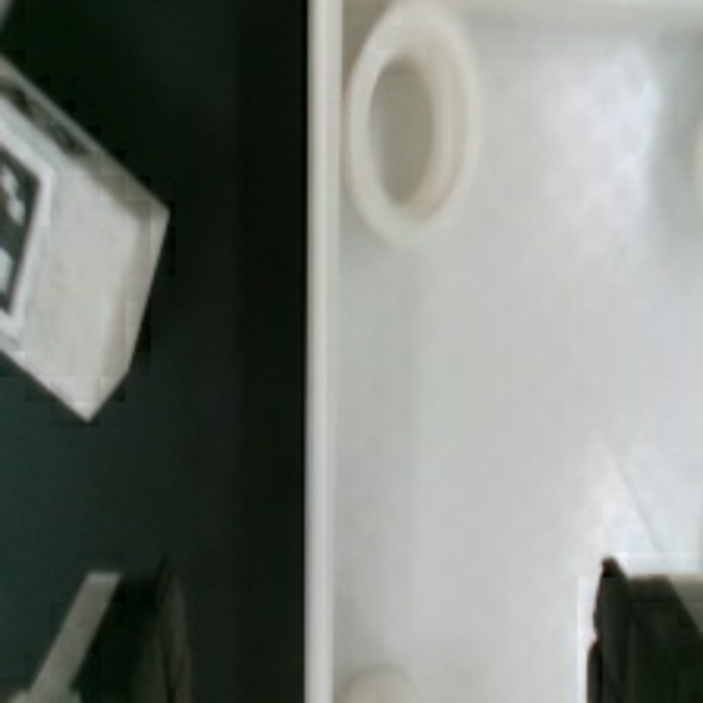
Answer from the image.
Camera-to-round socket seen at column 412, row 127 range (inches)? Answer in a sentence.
The round socket seen at column 412, row 127 appears at a camera distance of 5.8 in.
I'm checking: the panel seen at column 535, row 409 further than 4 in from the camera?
Yes
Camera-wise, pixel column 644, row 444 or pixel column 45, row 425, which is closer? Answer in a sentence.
Between pixel column 644, row 444 and pixel column 45, row 425, the one more in the foreground is pixel column 45, row 425.
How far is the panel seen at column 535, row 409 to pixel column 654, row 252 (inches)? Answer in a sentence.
The panel seen at column 535, row 409 and pixel column 654, row 252 are 1.9 in apart.
